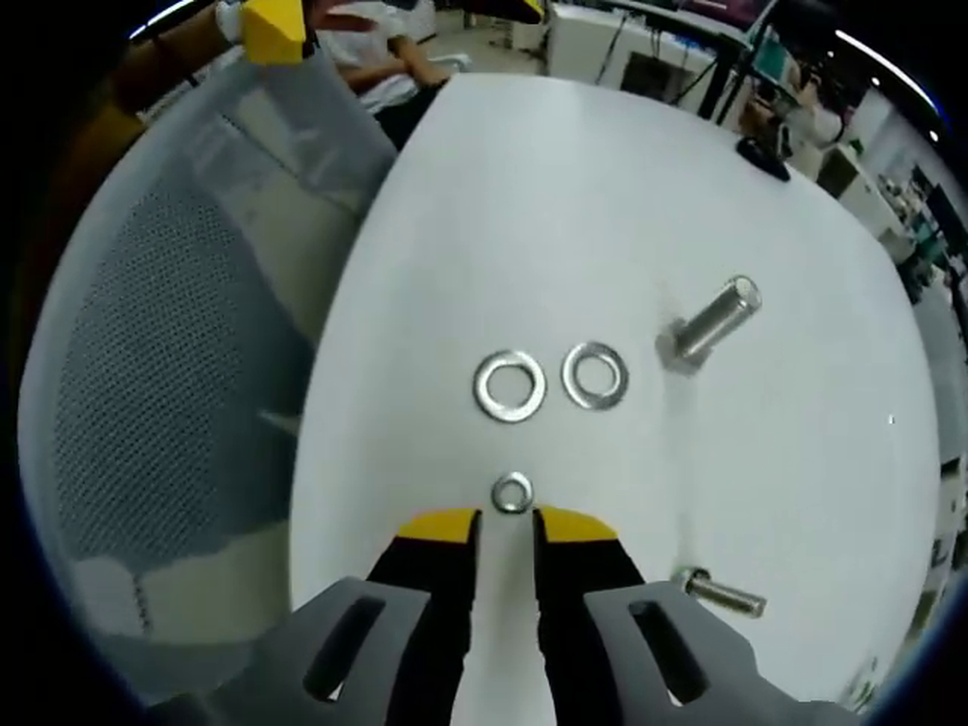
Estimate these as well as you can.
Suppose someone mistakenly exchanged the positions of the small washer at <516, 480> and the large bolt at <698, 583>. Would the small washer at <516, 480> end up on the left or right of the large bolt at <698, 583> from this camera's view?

right

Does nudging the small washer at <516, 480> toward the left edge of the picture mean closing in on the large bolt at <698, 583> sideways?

no

